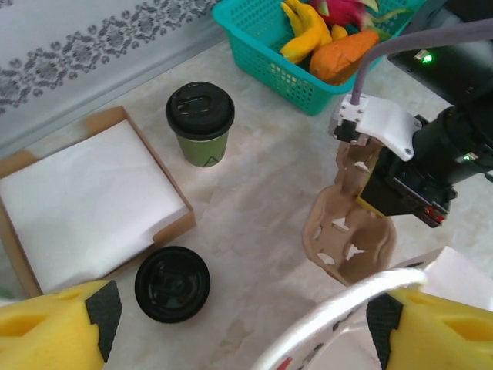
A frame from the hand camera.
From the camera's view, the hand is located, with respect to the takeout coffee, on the right.
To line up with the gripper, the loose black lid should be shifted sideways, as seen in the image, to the right.
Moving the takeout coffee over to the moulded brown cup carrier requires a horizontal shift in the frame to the right.
